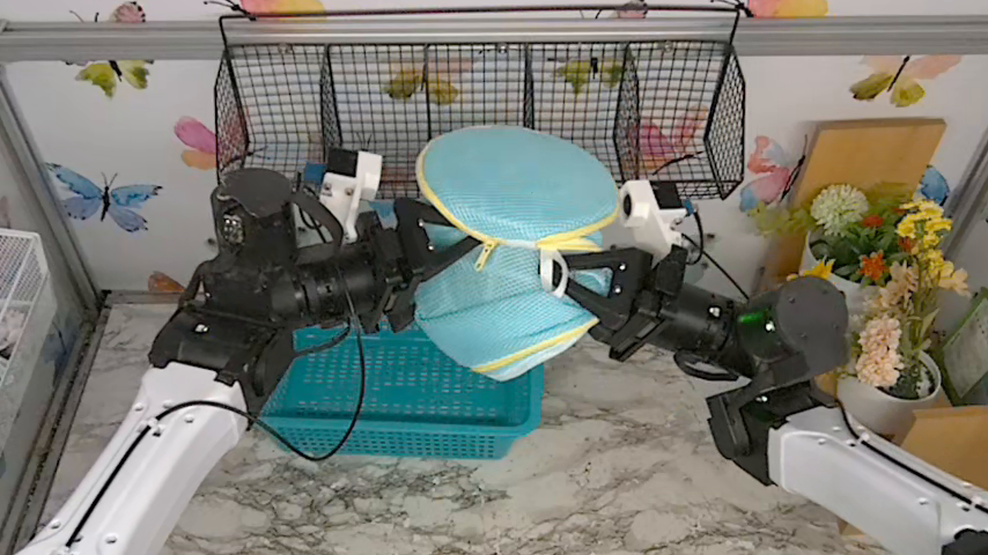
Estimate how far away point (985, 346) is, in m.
1.121
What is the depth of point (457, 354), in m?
0.714
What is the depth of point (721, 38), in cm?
94.2
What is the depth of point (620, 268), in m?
0.687
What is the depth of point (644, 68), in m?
0.965
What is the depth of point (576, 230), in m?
0.675
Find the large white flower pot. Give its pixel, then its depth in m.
(865, 222), 0.994 m
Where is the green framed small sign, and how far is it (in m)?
(982, 340), 1.126 m
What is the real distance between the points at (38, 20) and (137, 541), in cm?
72.2
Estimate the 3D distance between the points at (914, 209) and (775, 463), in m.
0.380
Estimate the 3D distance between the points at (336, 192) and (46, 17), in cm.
48.5
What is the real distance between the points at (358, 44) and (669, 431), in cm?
58.6
